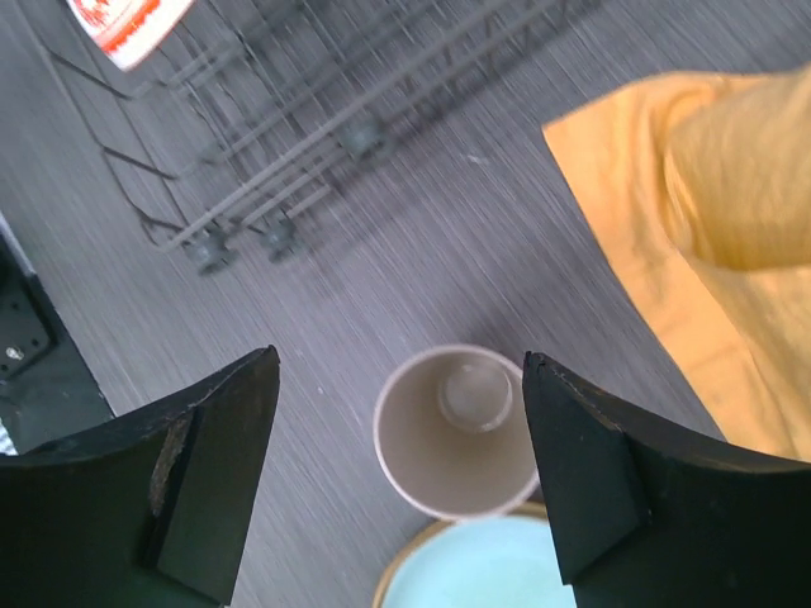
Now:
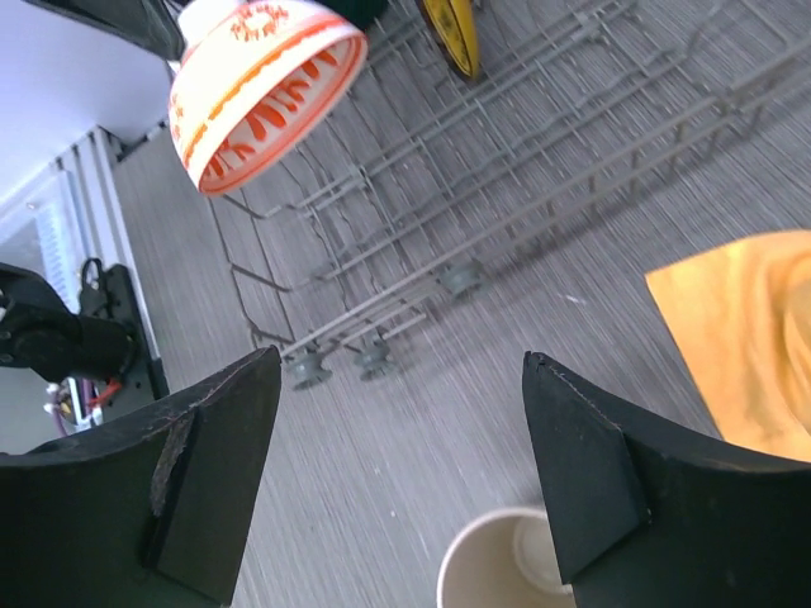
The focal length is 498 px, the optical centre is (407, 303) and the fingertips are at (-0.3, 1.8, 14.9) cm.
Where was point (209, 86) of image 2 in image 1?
out of view
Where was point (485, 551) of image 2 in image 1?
[411, 400]
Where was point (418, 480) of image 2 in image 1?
[342, 355]
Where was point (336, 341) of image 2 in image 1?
[237, 222]
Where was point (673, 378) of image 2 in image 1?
[572, 226]
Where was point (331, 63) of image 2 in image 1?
out of view
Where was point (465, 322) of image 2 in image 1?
[371, 194]
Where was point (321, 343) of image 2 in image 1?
[221, 223]
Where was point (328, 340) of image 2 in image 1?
[229, 219]
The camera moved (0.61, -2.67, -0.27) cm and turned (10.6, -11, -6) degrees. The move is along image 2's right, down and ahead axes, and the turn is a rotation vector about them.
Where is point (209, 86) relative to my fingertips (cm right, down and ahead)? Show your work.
Match in image 1: out of view, so can't triangulate
Depth ≈ 20.2 cm
Right of the camera = (x - centre x) × depth / focal length = (209 - 407) × 20.2 / 498 = -8.0 cm
Down from the camera = (y - centre y) × depth / focal length = (86 - 303) × 20.2 / 498 = -8.8 cm
Offset = (right, down, depth) - fingertips = (-8.0, -8.8, 20.2) - (-0.3, 1.8, 14.9) = (-7.7, -10.6, 5.3) cm
Would the fingertips close on that exact spot? no
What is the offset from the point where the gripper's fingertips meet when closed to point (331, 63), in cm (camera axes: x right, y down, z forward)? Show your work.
Match in image 1: out of view, so can't triangulate
Depth ≈ 24.1 cm
Right of the camera = (x - centre x) × depth / focal length = (331 - 407) × 24.1 / 498 = -3.7 cm
Down from the camera = (y - centre y) × depth / focal length = (63 - 303) × 24.1 / 498 = -11.6 cm
Offset = (right, down, depth) - fingertips = (-3.7, -11.6, 24.1) - (-0.3, 1.8, 14.9) = (-3.4, -13.4, 9.2) cm
Would the fingertips close on that exact spot? no
